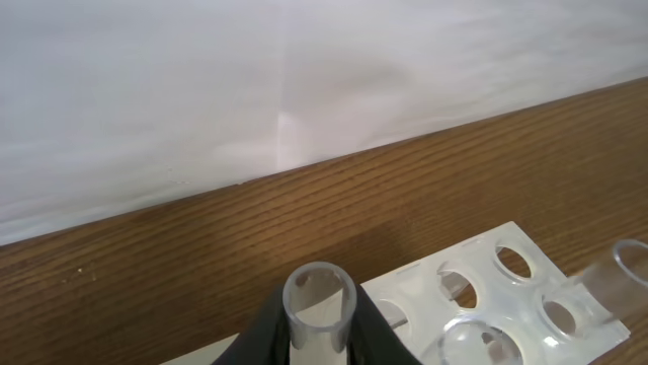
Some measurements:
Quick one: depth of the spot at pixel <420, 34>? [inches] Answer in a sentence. The camera is separated from the spot at pixel <420, 34> by 9.7 in.
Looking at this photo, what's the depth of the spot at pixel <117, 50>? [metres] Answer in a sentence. Measured from the camera, the spot at pixel <117, 50> is 0.169 m away.
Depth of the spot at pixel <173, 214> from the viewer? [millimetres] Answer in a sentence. The distance between the lens and the spot at pixel <173, 214> is 244 mm.
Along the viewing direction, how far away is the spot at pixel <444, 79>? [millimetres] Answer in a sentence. In this image, the depth of the spot at pixel <444, 79> is roughly 294 mm.
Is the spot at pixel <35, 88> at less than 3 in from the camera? nope
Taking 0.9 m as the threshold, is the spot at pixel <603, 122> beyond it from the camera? nope
